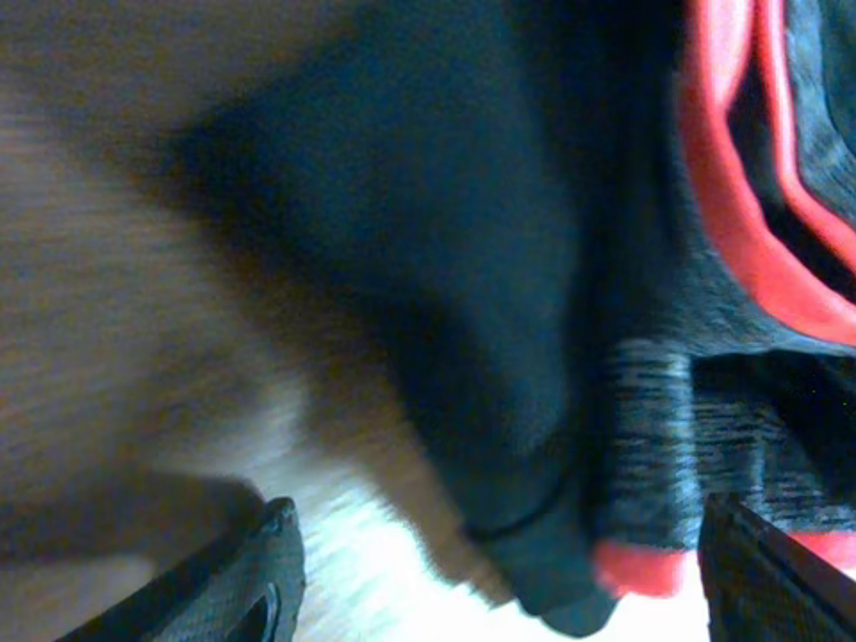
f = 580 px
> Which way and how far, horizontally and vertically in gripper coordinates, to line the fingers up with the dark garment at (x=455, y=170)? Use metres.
0.007 m to the left, then 0.053 m up
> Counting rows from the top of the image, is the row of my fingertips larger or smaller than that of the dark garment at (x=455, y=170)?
Larger
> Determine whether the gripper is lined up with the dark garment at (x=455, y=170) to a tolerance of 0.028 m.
No
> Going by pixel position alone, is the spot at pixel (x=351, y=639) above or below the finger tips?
Below
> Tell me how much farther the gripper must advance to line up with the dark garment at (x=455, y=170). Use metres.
0.025 m
